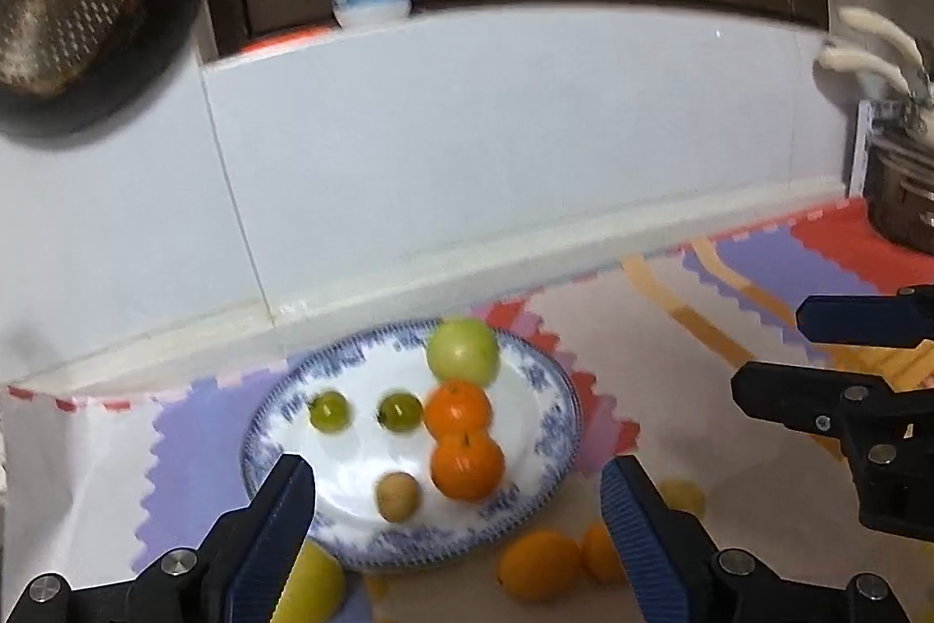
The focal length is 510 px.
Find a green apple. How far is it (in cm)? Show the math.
Pixel: (464, 351)
Opposite edges: (427, 347), (499, 356)
Apparent size = sqrt((499 - 427)**2 + (356 - 347)**2) = 73 px
Real size ~ 4.7 cm
Depth = focal length * real size / apparent size = 510 * 4.7 / 73 = 32.8 cm
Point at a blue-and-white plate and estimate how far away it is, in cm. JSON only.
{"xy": [546, 423], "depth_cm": 30.0}
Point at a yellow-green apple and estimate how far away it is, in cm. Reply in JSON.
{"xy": [309, 589], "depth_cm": 19.6}
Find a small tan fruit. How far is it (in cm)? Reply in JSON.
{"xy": [398, 497], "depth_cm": 25.0}
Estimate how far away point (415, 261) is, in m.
0.405
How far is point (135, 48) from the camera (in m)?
0.233
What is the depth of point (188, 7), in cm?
24.3
